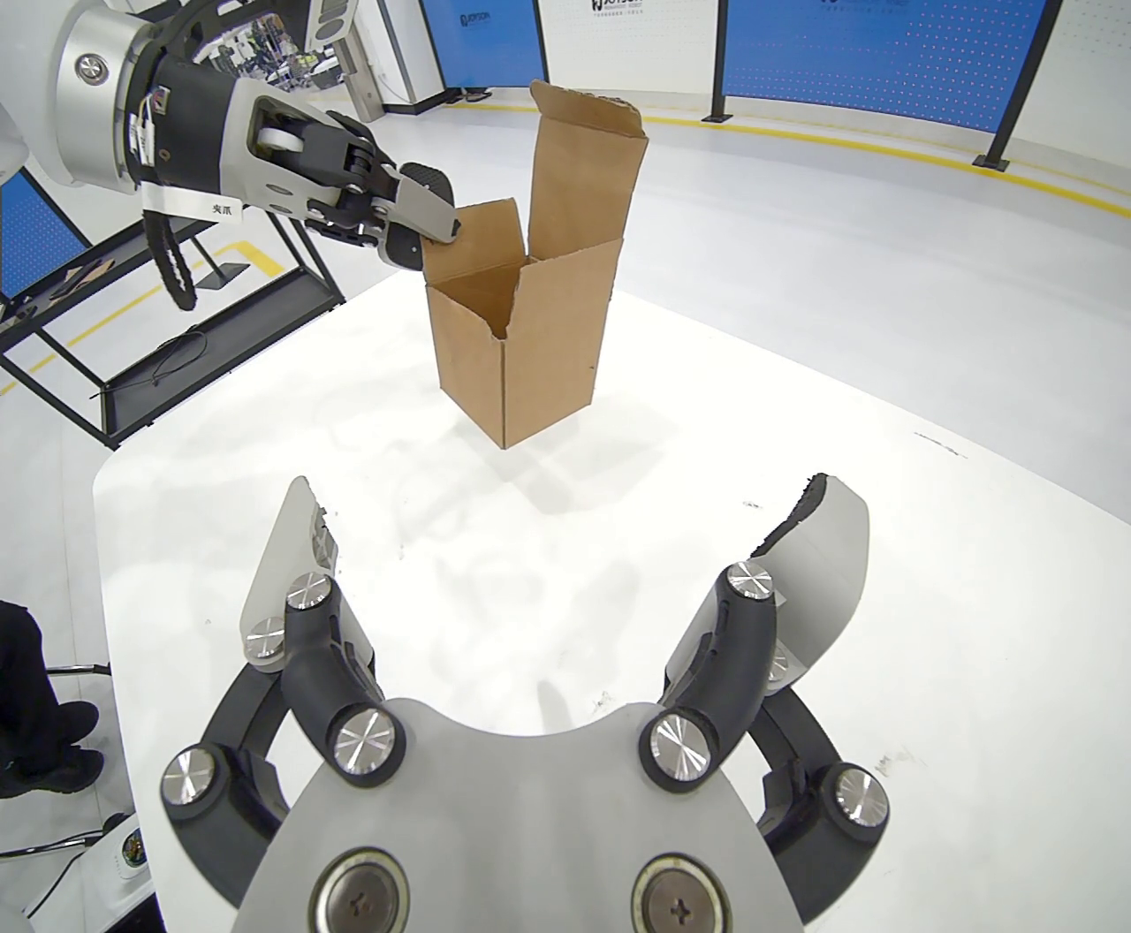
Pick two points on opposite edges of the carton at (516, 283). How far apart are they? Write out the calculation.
Physical size ≈ 20.7 cm
Opposite edges: (485, 432), (558, 87)
Apparent size = √((558 − 485)² + (432 − 87)²) = 353 px
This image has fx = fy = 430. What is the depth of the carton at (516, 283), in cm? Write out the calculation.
Distance from the camera = focal length × physical size / apparent size = 430 × 20.7 / 353 = 25.2 cm
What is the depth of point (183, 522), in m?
0.403
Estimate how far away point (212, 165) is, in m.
0.179
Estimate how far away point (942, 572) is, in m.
0.247
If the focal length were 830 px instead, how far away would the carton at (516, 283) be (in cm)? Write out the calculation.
Distance from the camera = focal length × physical size / apparent size = 830 × 20.7 / 353 = 48.7 cm
